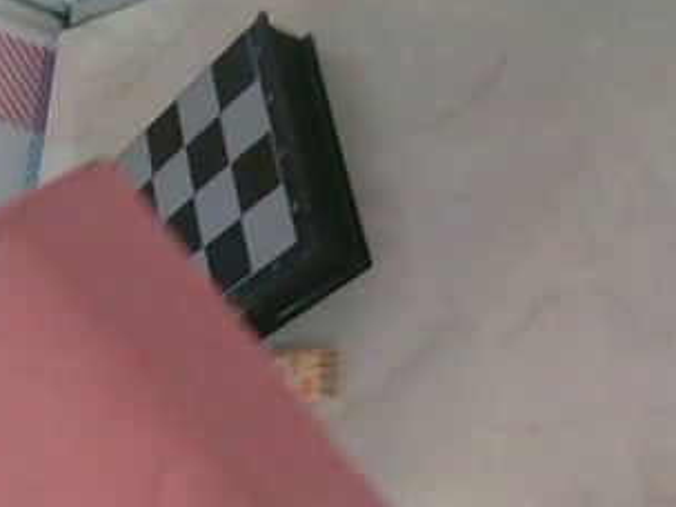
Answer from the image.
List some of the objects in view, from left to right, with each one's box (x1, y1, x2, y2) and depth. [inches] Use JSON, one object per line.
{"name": "black checkered chess box", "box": [120, 16, 369, 336], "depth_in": 21.6}
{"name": "small wooden block", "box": [276, 347, 338, 400], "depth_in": 20.7}

